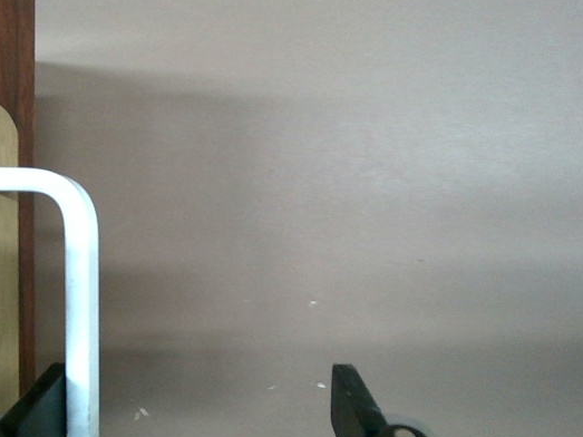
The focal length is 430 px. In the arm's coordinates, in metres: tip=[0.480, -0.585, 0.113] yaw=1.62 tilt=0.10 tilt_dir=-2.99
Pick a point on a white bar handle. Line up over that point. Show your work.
White bar handle: pixel (76, 205)
Going straight down, the gripper lands at: (219, 320)
Offset right in the image ≈ -0.038 m
Offset up in the image ≈ 0.069 m
Image right, in the arm's axes = (cos(yaw), sin(yaw)) = (cos(1.62), sin(1.62)) = (-0.049, 0.999)
Image up, in the arm's axes = (-sin(yaw), cos(yaw)) = (-0.999, -0.049)
Move = offset right × image right + offset up × image up = -0.038 × (-0.049, 0.999) + 0.069 × (-0.999, -0.049) = (-0.067, -0.041) m
New position = tip + move = (0.480, -0.585) + (-0.067, -0.041) = (0.413, -0.626) m
Length of the move = √((-0.067)² + (-0.041)²) = 0.079 m
Lined up already (within 0.02 m)? 0.079 ≥ 0.02, so no
